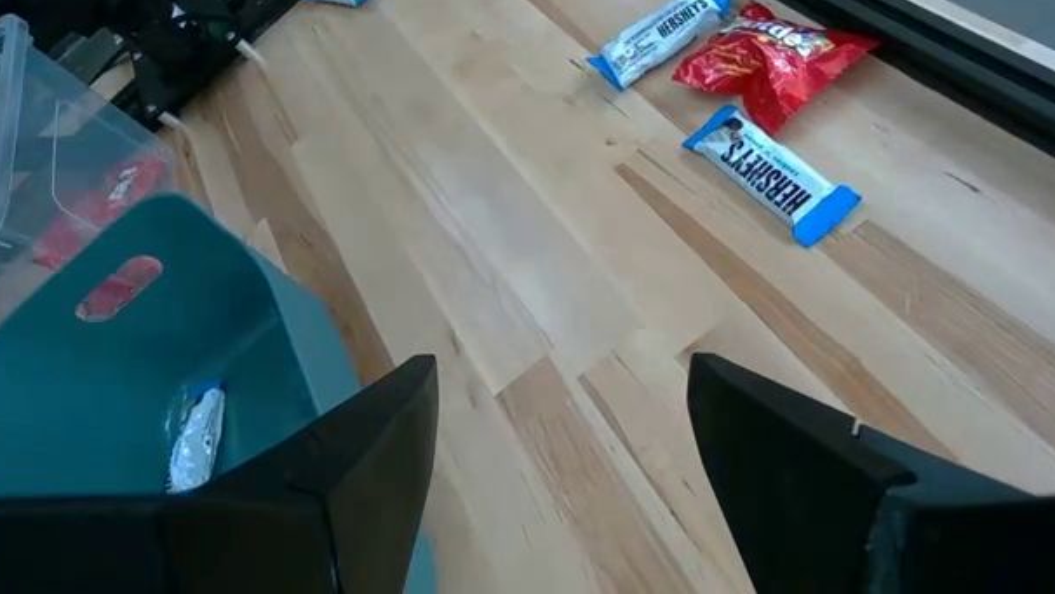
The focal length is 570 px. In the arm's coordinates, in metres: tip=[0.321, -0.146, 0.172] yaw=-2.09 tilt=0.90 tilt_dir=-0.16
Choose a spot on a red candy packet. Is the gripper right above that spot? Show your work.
Red candy packet: pixel (772, 60)
Going straight down, the gripper lands at: (703, 485)
Offset right in the picture ≈ 0.069 m
Offset up in the picture ≈ 0.206 m
Picture right, in the arm's axes = (cos(yaw), sin(yaw)) = (cos(-2.09), sin(-2.09)) = (-0.496, -0.868)
Picture up, in the arm's axes = (-sin(yaw), cos(yaw)) = (0.868, -0.496)
Move = offset right × picture right + offset up × picture up = 0.069 × (-0.496, -0.868) + 0.206 × (0.868, -0.496) = (0.145, -0.162) m
New position = tip + move = (0.321, -0.146) + (0.145, -0.162) = (0.466, -0.308) m
Length of the move = √(0.145² + (-0.162)²) = 0.217 m
Lined up (within 0.02 m)? 0.217 ≥ 0.02, so no
